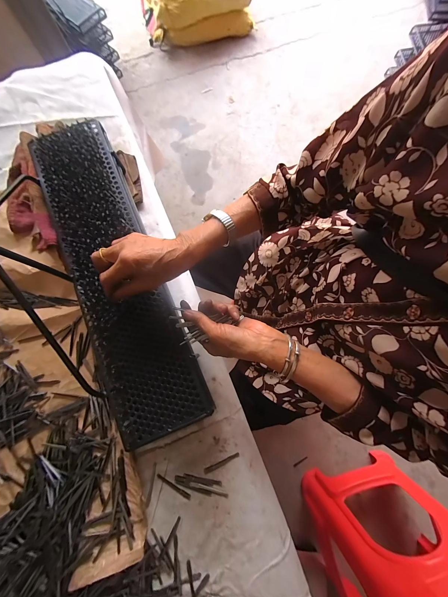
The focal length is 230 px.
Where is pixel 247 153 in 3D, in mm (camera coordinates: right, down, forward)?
(133, -827, 1292)

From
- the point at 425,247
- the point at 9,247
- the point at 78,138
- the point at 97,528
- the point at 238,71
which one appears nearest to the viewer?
the point at 425,247

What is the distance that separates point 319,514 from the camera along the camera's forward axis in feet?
2.611

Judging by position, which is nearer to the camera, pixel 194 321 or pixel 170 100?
pixel 194 321

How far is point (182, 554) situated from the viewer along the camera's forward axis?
375 mm

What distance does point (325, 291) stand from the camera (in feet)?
1.047

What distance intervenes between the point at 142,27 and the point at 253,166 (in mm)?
1397

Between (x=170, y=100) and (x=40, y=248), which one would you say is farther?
(x=170, y=100)

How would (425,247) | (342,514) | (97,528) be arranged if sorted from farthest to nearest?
(342,514) → (97,528) → (425,247)

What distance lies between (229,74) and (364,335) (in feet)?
6.143

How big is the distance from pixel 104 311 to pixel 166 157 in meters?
1.237

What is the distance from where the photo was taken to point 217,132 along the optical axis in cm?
131.9

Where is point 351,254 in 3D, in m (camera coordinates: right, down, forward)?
(0.172, -0.059, 0.302)

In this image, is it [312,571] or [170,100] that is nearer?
[312,571]

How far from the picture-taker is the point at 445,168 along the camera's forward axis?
0.164 m

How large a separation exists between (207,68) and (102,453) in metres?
2.039

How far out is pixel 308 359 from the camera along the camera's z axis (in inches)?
11.92

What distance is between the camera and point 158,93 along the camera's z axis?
4.523ft

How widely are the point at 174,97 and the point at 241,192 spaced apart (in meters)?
0.771

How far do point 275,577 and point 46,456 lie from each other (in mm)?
434

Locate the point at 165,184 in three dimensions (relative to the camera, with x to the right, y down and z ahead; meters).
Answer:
(-0.318, -0.622, 1.240)

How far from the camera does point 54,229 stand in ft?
1.430

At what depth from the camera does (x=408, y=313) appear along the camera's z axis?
0.729ft
